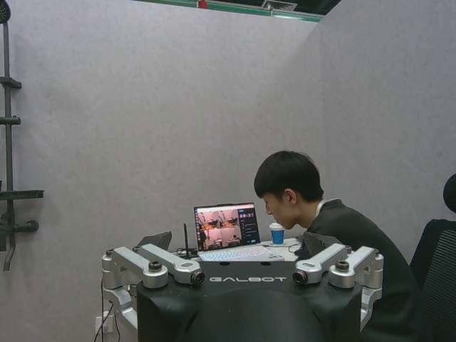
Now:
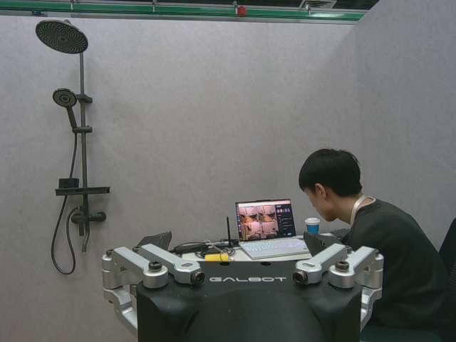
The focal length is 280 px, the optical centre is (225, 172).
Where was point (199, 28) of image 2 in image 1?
[155, 12]
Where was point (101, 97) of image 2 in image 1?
[33, 83]
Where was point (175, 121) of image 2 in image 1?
[125, 115]
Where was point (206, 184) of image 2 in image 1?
[161, 187]
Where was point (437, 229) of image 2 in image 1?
[403, 234]
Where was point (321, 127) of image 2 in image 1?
[286, 126]
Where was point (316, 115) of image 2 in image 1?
[281, 114]
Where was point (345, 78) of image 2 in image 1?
[310, 77]
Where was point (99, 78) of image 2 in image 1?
[31, 59]
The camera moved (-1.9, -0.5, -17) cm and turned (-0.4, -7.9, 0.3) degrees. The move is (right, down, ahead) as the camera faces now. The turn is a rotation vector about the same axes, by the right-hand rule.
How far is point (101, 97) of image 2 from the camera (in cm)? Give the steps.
Same point in image 1: (33, 83)
Lens distortion: small
Without the rotation = (33, 83) rotated by (0.4, 7.9, -0.3) degrees = (84, 89)
Disparity in x = 84 - 101 = -17 px
Pixels from centre = 84 - 225 = -141 px
Depth = (focal length × move right - pixels from centre × move ahead) / disparity = (280 × (-1.9) - (-141) × (-17)) / (-17) = (-532 - 2397) / (-17) = -2929 / (-17) = 172.3 cm
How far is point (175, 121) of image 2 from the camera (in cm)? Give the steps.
Same point in image 1: (125, 115)
Lens distortion: small
Without the rotation = (125, 115) rotated by (0.4, 7.9, -0.3) degrees = (166, 116)
Disparity in x = 166 - 175 = -9 px, too small to triangulate
Depth by eye ≈ 177.9 cm
